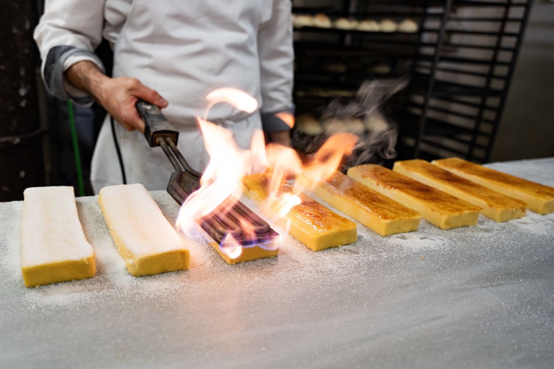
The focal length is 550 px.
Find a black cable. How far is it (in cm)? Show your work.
Pixel: (118, 151)
Opposite edges: (110, 116), (126, 183)
Size in the image = √((126 - 110)² + (183 - 116)²) = 69 px
Real size ≈ 11.9 cm
Depth = focal length · real size / size in the image = 550 · 11.9 / 69 = 94.9 cm
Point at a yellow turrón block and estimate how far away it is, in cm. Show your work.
Pixel: (417, 196)
Opposite edges: (351, 168), (476, 223)
Size in the image = √((476 - 351)² + (223 - 168)²) = 137 px
Real size ≈ 19.0 cm
Depth = focal length · real size / size in the image = 550 · 19.0 / 137 = 76.3 cm
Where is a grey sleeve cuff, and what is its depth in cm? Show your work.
Pixel: (58, 69)
Opposite edges: (62, 45), (66, 99)
Size in the image = √((66 - 62)² + (99 - 45)²) = 54 px
Real size ≈ 8.6 cm
Depth = focal length · real size / size in the image = 550 · 8.6 / 54 = 87.6 cm
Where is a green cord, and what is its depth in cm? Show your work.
Pixel: (75, 149)
Opposite edges: (68, 100), (82, 195)
Size in the image = √((82 - 68)² + (195 - 100)²) = 96 px
Real size ≈ 22.2 cm
Depth = focal length · real size / size in the image = 550 · 22.2 / 96 = 127.2 cm
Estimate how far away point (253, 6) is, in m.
0.89
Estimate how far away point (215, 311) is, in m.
0.54
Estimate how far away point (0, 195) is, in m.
1.14
